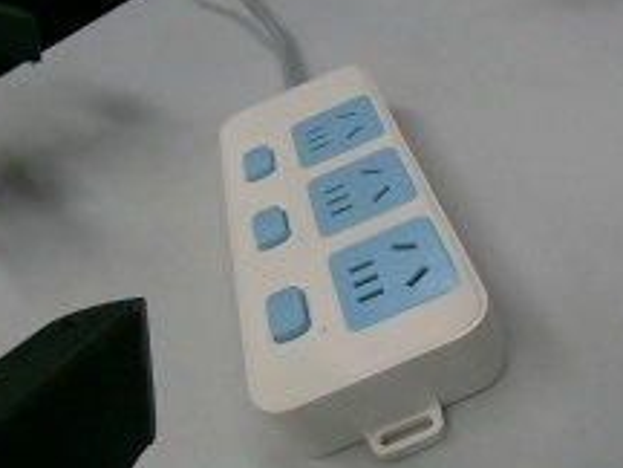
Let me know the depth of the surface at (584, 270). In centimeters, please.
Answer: Roughly 19.0 centimetres.
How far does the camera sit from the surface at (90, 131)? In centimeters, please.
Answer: Roughly 41.6 centimetres from the viewpoint.
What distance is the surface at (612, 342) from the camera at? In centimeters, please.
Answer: Roughly 16.8 centimetres.
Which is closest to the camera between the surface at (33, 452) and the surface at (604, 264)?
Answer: The surface at (33, 452), it seems.
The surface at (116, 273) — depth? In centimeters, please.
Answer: Roughly 29.2 centimetres from the viewpoint.
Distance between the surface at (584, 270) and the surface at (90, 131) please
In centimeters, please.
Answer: It's about 32.6 centimetres.
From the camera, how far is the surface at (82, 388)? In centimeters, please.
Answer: 7.8 centimetres or so.
